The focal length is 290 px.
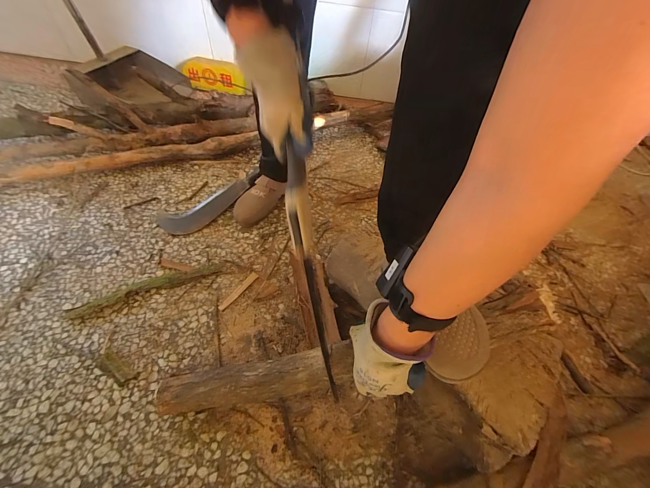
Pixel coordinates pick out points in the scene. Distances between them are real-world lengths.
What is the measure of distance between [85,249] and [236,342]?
419mm

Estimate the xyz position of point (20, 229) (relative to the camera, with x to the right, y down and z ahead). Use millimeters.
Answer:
(-706, -33, 662)

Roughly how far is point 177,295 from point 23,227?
16.78 inches

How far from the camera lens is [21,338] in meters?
0.525

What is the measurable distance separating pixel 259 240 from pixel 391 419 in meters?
0.468

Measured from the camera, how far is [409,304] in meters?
0.280

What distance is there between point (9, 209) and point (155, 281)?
44.0cm

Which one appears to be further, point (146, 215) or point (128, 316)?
point (146, 215)

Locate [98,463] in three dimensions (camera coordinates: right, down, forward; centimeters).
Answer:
(-34.0, 33.0, 43.0)

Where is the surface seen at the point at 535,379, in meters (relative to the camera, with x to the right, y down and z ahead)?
(0.287, 0.185, 0.389)

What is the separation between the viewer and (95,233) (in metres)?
0.675

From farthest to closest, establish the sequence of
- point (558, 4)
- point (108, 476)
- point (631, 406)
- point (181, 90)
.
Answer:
point (181, 90), point (631, 406), point (108, 476), point (558, 4)

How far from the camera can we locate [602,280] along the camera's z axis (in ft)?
2.311

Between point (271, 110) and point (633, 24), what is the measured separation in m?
0.325

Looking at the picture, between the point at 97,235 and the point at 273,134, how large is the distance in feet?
1.849

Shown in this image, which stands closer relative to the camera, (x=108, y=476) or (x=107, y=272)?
(x=108, y=476)

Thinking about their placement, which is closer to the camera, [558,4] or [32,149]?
[558,4]

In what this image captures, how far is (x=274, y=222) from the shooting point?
748 millimetres

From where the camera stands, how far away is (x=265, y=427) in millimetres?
473

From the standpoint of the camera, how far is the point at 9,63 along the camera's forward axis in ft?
3.478

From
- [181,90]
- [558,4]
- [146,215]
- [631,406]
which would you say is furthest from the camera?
[181,90]

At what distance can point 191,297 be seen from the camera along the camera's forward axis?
60.1cm

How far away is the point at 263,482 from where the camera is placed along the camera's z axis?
1.419 ft
